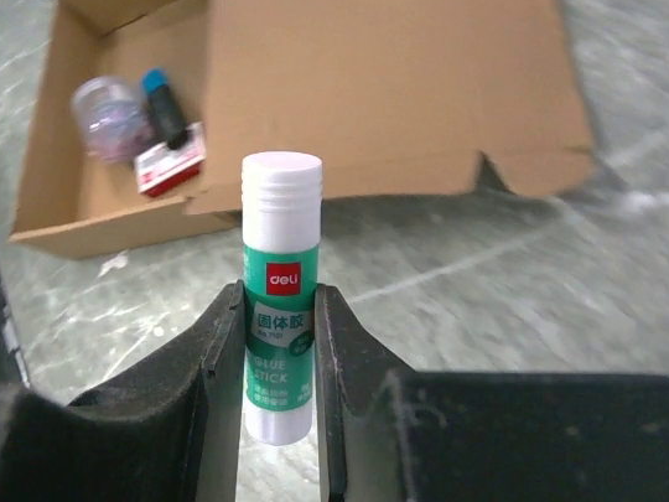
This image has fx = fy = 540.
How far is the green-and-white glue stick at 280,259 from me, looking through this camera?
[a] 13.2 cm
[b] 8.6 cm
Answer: [a] 13.2 cm
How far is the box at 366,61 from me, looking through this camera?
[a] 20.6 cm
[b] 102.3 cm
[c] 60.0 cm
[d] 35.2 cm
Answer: [d] 35.2 cm
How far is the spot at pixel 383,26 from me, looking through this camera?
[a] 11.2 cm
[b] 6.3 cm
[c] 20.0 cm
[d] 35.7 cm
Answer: [d] 35.7 cm
